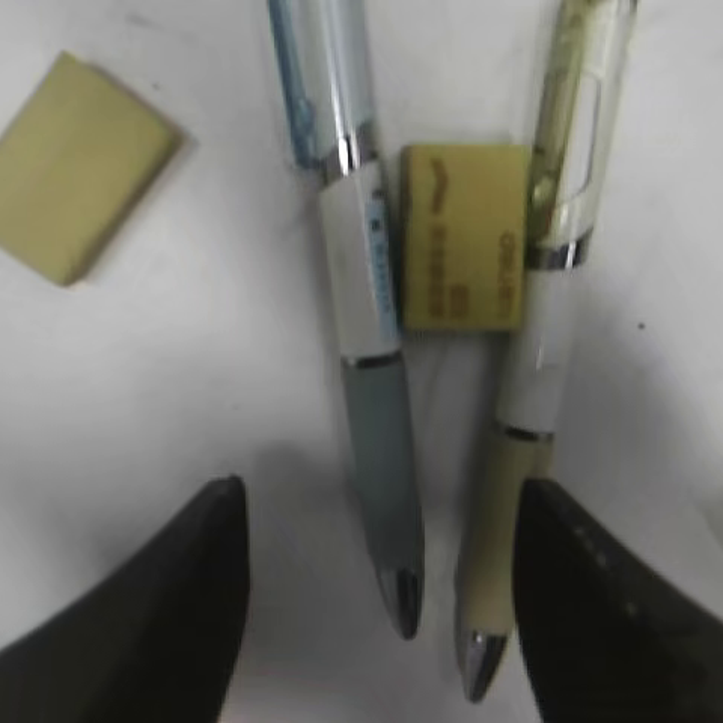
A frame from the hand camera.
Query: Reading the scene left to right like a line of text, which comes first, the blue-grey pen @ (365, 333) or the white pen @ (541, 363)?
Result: the blue-grey pen
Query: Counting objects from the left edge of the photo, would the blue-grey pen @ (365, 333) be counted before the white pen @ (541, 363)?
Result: yes
